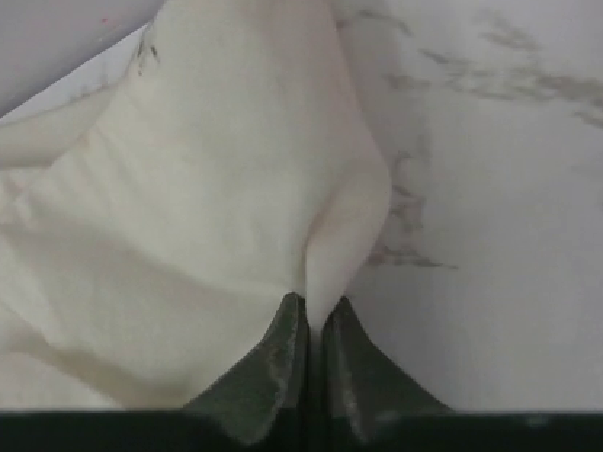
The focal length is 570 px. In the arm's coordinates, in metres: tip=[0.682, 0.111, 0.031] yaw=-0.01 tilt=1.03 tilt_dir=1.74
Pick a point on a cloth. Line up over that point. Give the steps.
Cloth: at (93, 253)
Where the gripper would land: (328, 308)
Error right in the image ~ -0.070 m
Error up in the image ~ 0.016 m
Image right, in the arm's axes = (cos(yaw), sin(yaw)) = (cos(-0.01), sin(-0.01)) = (1.000, -0.010)
Image up, in the arm's axes = (-sin(yaw), cos(yaw)) = (0.010, 1.000)
Move = error right * image right + error up * image up = -0.070 * (1.000, -0.010) + 0.016 * (0.010, 1.000) = (-0.070, 0.017) m
Goal = tip + move = (0.682, 0.111) + (-0.070, 0.017) = (0.612, 0.128) m
Distance to move = sqrt((-0.070)**2 + 0.017**2) = 0.072 m
Lined up before the move (within 0.02 m)? 0.072 >= 0.02, so no
